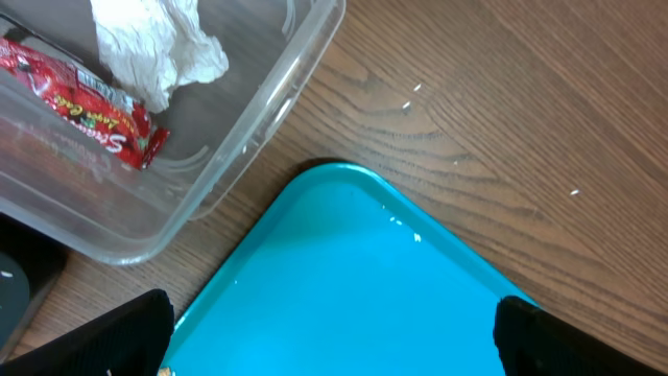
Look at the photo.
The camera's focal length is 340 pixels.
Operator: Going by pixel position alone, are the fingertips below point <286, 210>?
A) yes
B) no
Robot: A
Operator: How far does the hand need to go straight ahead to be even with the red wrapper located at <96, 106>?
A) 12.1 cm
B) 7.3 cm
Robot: A
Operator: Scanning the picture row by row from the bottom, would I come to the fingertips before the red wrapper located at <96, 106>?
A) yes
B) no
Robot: A
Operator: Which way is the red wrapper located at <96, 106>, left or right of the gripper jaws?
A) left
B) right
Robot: A
